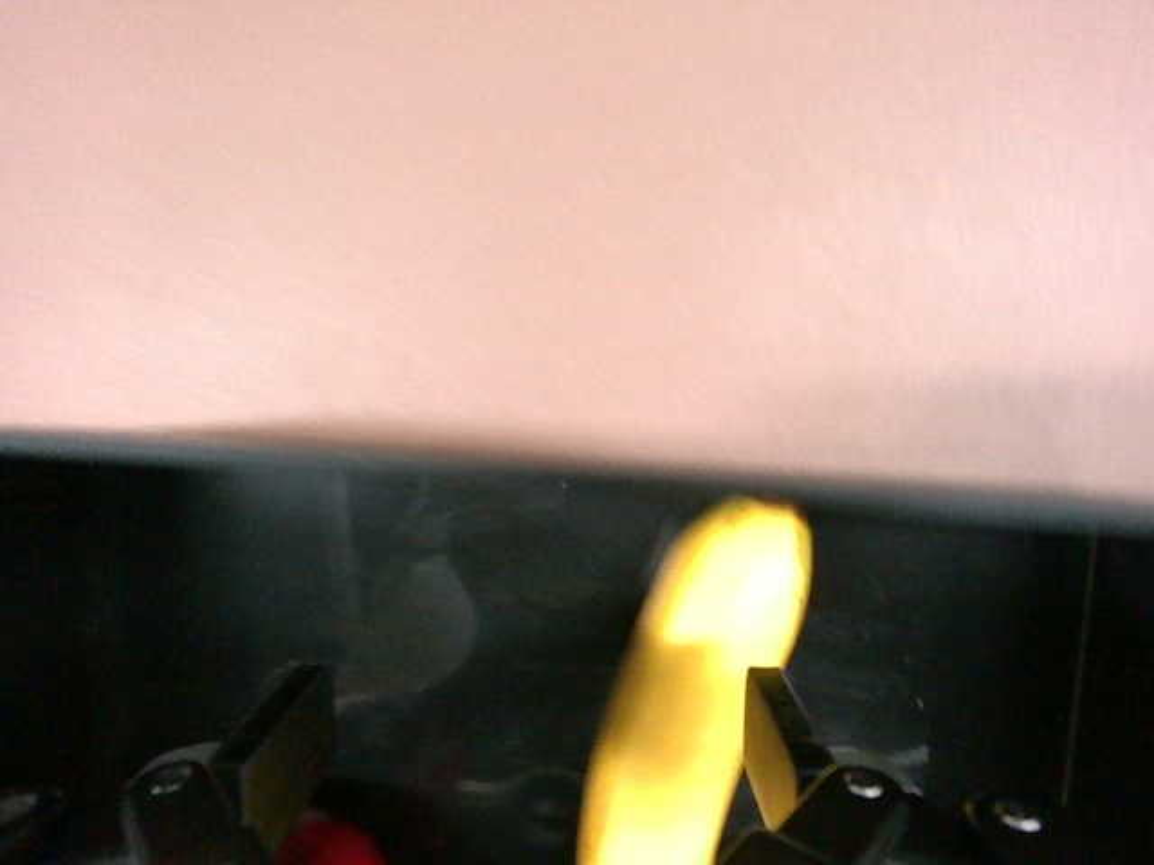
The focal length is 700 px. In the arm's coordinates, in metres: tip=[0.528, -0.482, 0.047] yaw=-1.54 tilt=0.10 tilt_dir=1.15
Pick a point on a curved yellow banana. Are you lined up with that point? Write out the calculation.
Curved yellow banana: pixel (723, 611)
Where the gripper would land: (563, 636)
Error right in the picture: about 0.046 m
Error up in the picture: about 0.018 m
Picture right, in the arm's axes = (cos(yaw), sin(yaw)) = (cos(-1.54), sin(-1.54)) = (0.031, -1.000)
Picture up, in the arm's axes = (-sin(yaw), cos(yaw)) = (1.000, 0.031)
Move = error right * picture right + error up * picture up = 0.046 * (0.031, -1.000) + 0.018 * (1.000, 0.031) = (0.019, -0.045) m
Goal = tip + move = (0.528, -0.482) + (0.019, -0.045) = (0.547, -0.527) m
Length of the move = sqrt(0.019^2 + (-0.045)^2) = 0.049 m
Lined up (within 0.02 m)? 0.049 >= 0.02, so no
